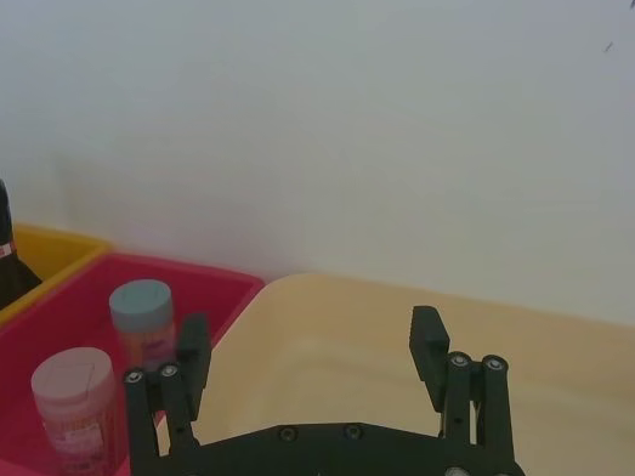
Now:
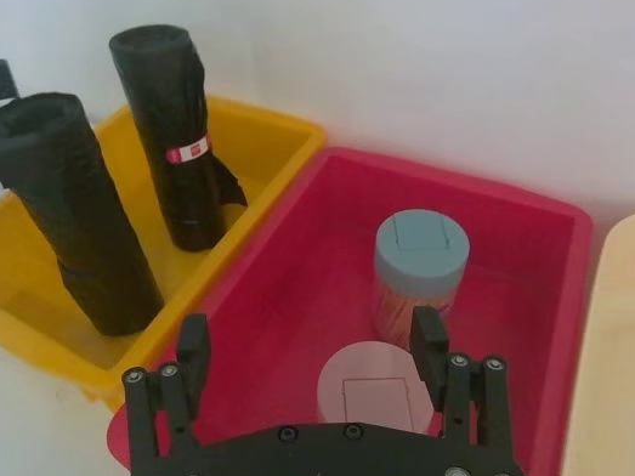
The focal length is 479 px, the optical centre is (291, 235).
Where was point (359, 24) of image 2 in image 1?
[122, 173]
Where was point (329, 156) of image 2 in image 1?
[107, 257]
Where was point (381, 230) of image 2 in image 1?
[114, 293]
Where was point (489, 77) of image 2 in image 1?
[199, 201]
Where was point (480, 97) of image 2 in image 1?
[197, 214]
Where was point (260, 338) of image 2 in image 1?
hidden
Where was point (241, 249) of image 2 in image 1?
[21, 312]
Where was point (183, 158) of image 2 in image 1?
out of view
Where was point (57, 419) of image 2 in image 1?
out of view
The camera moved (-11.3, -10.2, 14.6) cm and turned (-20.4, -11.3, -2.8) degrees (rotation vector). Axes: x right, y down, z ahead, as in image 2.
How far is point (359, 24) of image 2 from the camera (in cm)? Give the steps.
Same point in image 1: (122, 173)
Lens distortion: small
With the camera's turn undone = (122, 173) rotated by (20.4, 11.3, 2.8) degrees = (218, -16)
Parallax in x = 218 - 359 = -141 px
Pixels from centre = 218 - 291 = -73 px
Depth = (focal length * move right - pixels from centre * move ahead) / parallax = (479 * (-11.3) - (-73) * 14.6) / (-141) = (-5412.7 - (-1065.8)) / (-141) = -4346.9 / (-141) = 30.8 cm
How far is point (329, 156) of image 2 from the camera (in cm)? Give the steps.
Same point in image 1: (107, 257)
Lens distortion: small
With the camera's turn undone = (107, 257) rotated by (20.4, 11.3, 2.8) degrees = (207, 78)
Parallax in x = 207 - 329 = -122 px
Pixels from centre = 207 - 291 = -84 px
Depth = (focal length * move right - pixels from centre * move ahead) / parallax = (479 * (-11.3) - (-84) * 14.6) / (-122) = (-5412.7 - (-1226.4)) / (-122) = -4186.3 / (-122) = 34.3 cm
